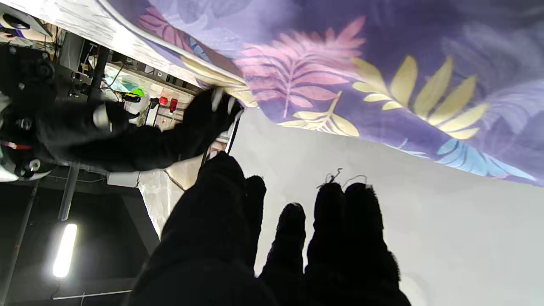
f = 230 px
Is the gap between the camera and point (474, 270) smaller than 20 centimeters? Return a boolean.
False
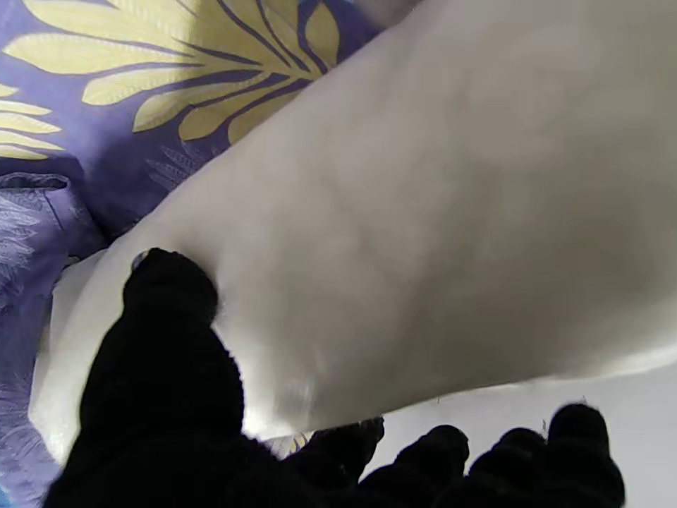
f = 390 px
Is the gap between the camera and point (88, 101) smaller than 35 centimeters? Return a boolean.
True
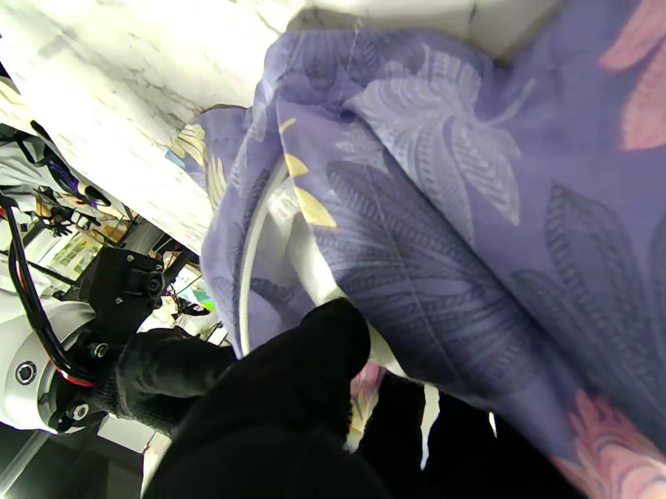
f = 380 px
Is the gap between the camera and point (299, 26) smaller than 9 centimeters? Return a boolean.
False
